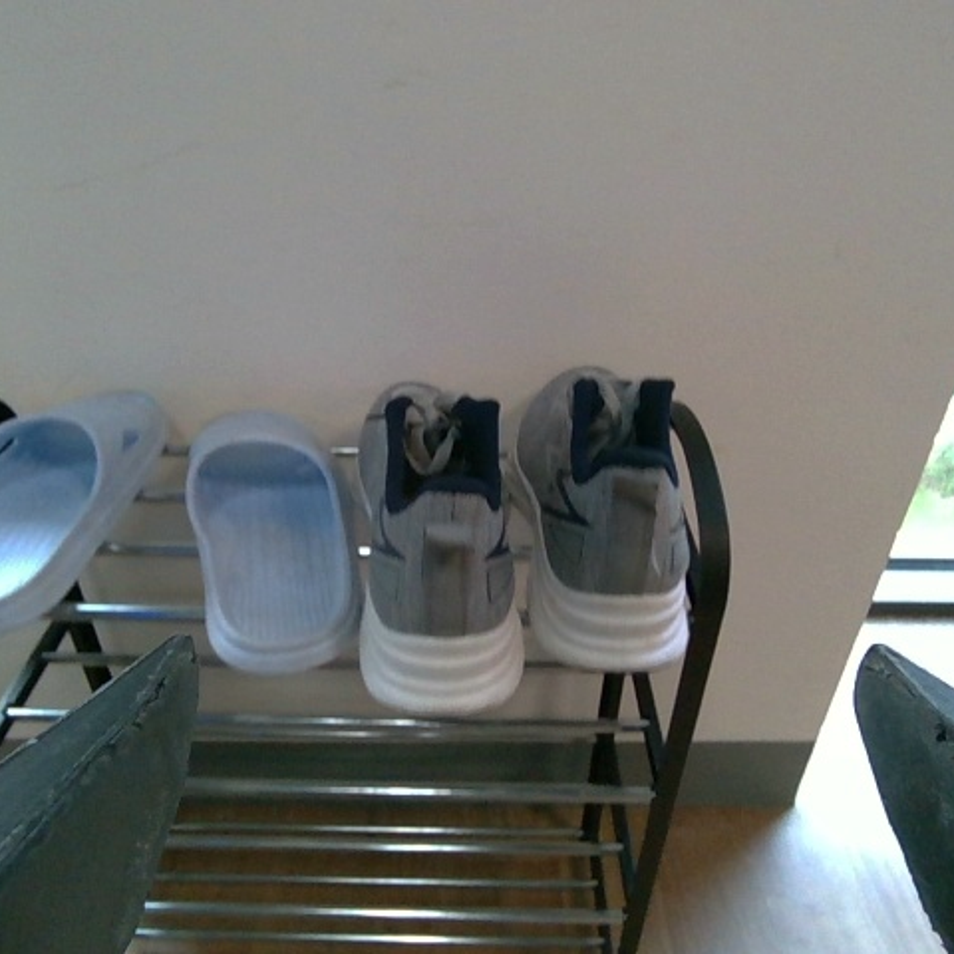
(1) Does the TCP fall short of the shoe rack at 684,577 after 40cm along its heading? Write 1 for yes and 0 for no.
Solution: 0
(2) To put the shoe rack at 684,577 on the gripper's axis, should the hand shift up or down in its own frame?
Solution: down
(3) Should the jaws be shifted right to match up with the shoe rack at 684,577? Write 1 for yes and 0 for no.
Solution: 1
